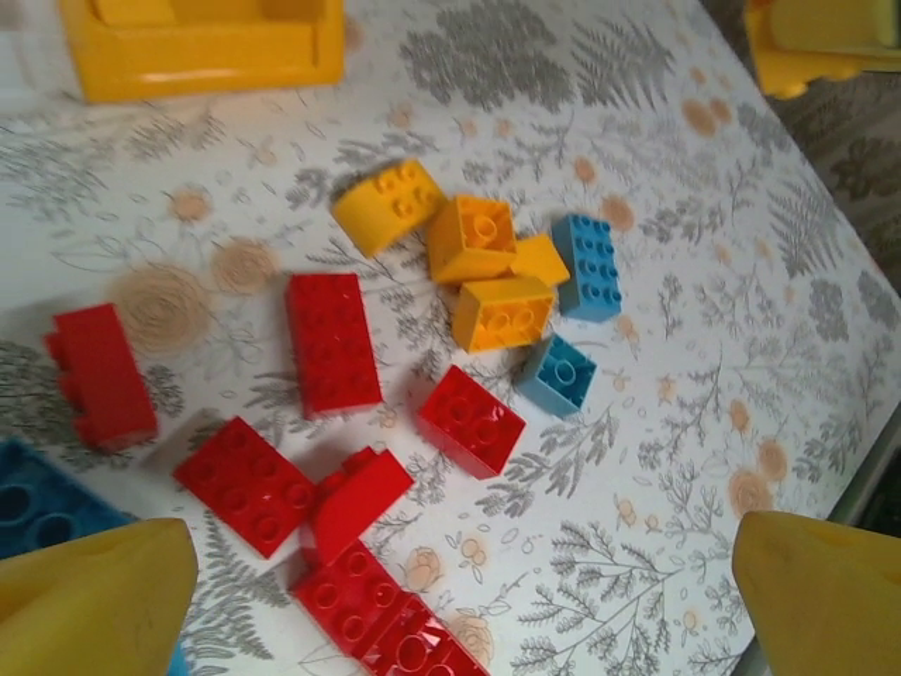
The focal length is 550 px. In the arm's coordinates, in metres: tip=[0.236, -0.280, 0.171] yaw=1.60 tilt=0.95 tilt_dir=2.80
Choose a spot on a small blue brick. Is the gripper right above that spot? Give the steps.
Small blue brick: at (555, 379)
Going straight down, the gripper lands at: (292, 564)
Offset right in the image ≈ 0.124 m
Offset up in the image ≈ 0.089 m
Image right, in the arm's axes = (cos(yaw), sin(yaw)) = (cos(1.60), sin(1.60)) = (-0.029, 1.000)
Image up, in the arm's axes = (-sin(yaw), cos(yaw)) = (-1.000, -0.029)
Move = offset right * image right + offset up * image up = 0.124 * (-0.029, 1.000) + 0.089 * (-1.000, -0.029) = (-0.093, 0.121) m
New position = tip + move = (0.236, -0.280) + (-0.093, 0.121) = (0.143, -0.159) m
Distance to move = sqrt((-0.093)^2 + 0.121^2) = 0.153 m
Lined up (within 0.02 m)? 0.153 >= 0.02, so no
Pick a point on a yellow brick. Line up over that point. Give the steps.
Yellow brick: at (501, 313)
Going straight down, the gripper lands at: (292, 564)
Offset right in the image ≈ 0.087 m
Offset up in the image ≈ 0.117 m
Image right, in the arm's axes = (cos(yaw), sin(yaw)) = (cos(1.60), sin(1.60)) = (-0.029, 1.000)
Image up, in the arm's axes = (-sin(yaw), cos(yaw)) = (-1.000, -0.029)
Move = offset right * image right + offset up * image up = 0.087 * (-0.029, 1.000) + 0.117 * (-1.000, -0.029) = (-0.120, 0.084) m
New position = tip + move = (0.236, -0.280) + (-0.120, 0.084) = (0.116, -0.196) m
Distance to move = sqrt((-0.120)^2 + 0.084^2) = 0.146 m
Lined up before moving (within 0.02 m)? 0.146 >= 0.02, so no
